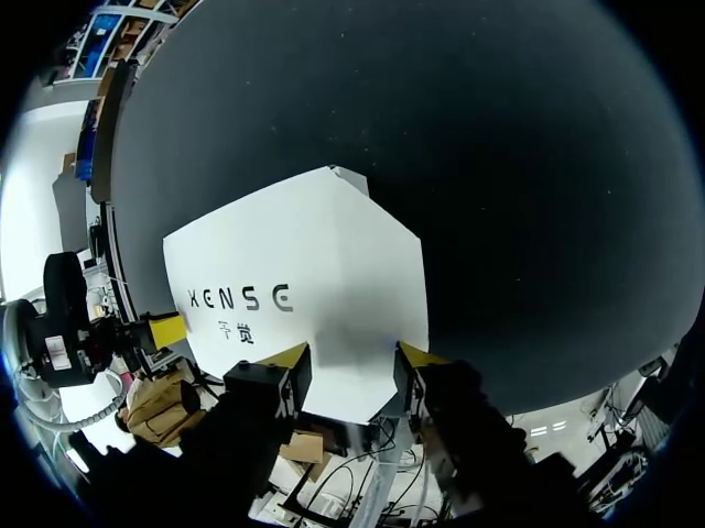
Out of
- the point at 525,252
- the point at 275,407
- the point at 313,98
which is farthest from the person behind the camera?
the point at 313,98

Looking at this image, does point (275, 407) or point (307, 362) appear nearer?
point (275, 407)

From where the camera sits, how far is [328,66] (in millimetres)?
118

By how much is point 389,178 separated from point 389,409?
175mm

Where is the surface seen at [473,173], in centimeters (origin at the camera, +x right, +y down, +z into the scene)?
(6.4, -5.0, 10.8)

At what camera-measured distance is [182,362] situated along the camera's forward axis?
1.789 meters

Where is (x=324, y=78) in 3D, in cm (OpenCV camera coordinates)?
(-2.1, -12.9, 12.1)

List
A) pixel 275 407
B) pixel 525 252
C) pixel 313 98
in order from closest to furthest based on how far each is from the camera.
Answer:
pixel 275 407 → pixel 525 252 → pixel 313 98

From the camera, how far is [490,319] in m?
0.121

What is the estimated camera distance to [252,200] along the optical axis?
0.119m

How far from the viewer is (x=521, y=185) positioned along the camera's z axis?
0.099m

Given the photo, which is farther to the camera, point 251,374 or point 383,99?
point 383,99

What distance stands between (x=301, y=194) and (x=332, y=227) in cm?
2.3

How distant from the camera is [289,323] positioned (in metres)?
0.125

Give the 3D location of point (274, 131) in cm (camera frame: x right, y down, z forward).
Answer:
(-5.9, -9.8, 14.4)

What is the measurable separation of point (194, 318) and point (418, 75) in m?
0.262

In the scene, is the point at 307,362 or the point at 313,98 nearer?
the point at 307,362

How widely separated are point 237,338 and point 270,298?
0.184ft

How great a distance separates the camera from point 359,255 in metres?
0.105

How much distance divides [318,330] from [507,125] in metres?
0.157

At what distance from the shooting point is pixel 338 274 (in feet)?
0.357

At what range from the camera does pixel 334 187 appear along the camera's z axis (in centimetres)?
10.1

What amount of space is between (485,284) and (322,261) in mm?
92
